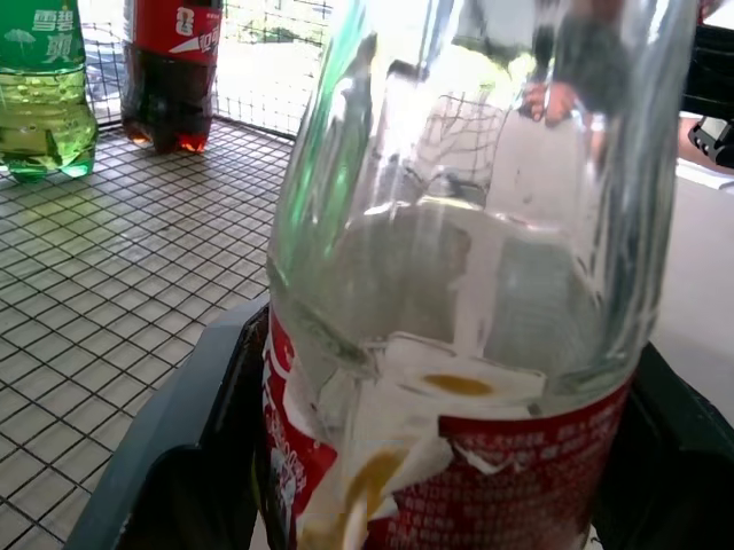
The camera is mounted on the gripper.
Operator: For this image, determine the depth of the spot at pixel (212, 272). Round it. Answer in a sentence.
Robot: It's about 24 centimeters away.
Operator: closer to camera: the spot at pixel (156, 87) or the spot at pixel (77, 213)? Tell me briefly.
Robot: The spot at pixel (77, 213).
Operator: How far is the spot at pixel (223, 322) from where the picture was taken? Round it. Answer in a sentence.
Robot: It's about 8 centimeters away.
